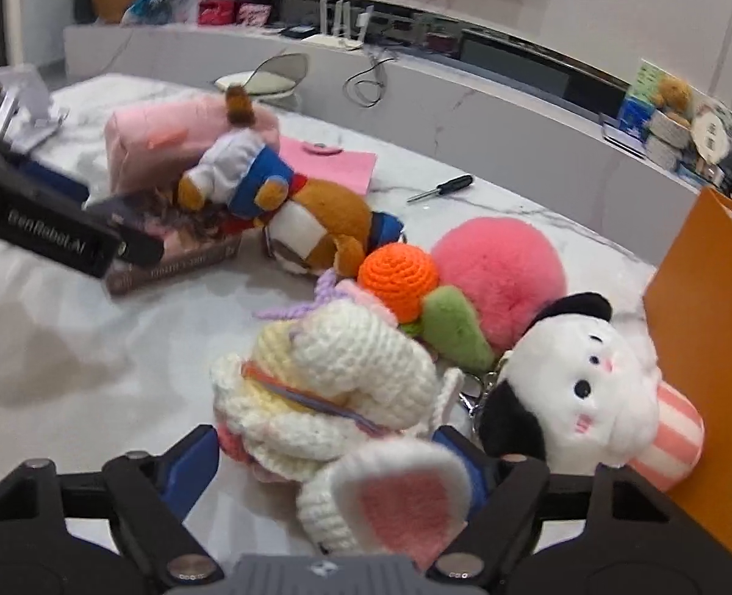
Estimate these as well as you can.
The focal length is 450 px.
Input: Which object lies further away from the lens, the surface at (540, 359) or the surface at (185, 162)?
Output: The surface at (185, 162)
Input: Which sits further from the lens, the surface at (288, 69) or the surface at (487, 421)?
Output: The surface at (288, 69)
Input: Compared to the surface at (21, 457), how much farther from the lens is the surface at (513, 315) (cm)?
Output: 7 centimeters
Input: Camera-to-surface at (247, 510) range (cm)?
Output: 17 centimeters
Input: How much distance lies between the surface at (21, 457) and the surface at (540, 359), point to point (cm)?
Output: 24 centimeters
